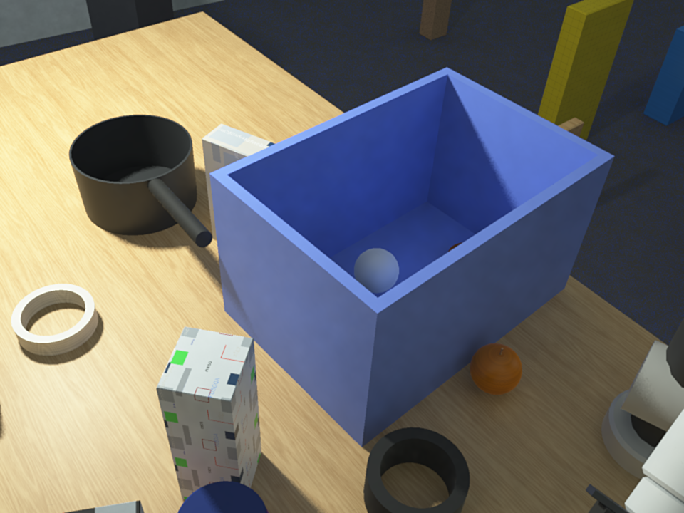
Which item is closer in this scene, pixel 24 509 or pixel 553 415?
pixel 24 509

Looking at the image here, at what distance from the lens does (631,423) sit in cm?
76.2

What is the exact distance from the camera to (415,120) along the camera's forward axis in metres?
0.937

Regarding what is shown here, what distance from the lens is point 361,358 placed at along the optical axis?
675 mm

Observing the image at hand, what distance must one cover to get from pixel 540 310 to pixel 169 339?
48.1 centimetres

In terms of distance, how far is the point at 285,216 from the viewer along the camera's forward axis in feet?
2.815

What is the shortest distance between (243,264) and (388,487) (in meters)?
0.288

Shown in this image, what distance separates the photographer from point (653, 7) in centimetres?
370.5

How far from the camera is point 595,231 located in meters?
2.356

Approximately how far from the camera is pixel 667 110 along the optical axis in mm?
2824

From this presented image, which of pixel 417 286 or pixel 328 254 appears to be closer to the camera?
pixel 417 286

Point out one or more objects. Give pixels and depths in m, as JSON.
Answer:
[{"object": "box", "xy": [211, 409], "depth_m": 0.589}]

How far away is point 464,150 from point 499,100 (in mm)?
102

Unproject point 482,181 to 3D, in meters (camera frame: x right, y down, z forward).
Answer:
(0.194, -0.104, 0.968)

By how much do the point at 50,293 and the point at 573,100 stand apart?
2106 mm

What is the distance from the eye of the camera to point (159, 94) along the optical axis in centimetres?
127.4

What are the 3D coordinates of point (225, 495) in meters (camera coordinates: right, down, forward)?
(-0.099, 0.202, 0.592)

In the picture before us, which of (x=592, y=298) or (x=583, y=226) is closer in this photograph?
(x=583, y=226)
